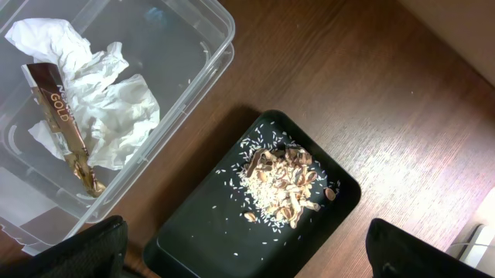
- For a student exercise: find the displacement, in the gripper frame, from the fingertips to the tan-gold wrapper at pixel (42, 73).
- 22.7cm to the left, 2.2cm up, 20.8cm forward
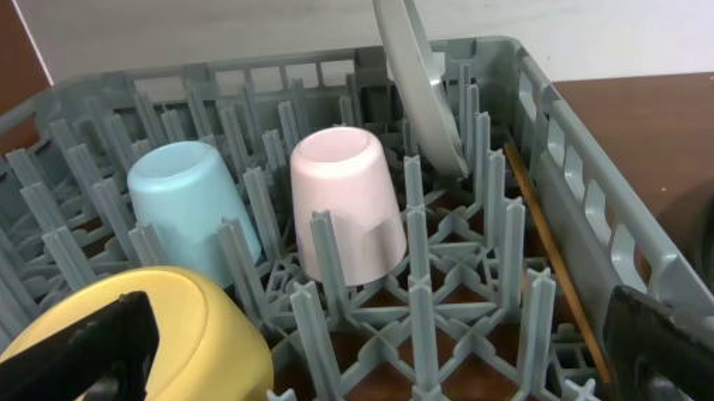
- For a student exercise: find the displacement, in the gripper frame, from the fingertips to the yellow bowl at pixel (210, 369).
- 7.0cm to the left, 9.0cm down, 5.7cm forward
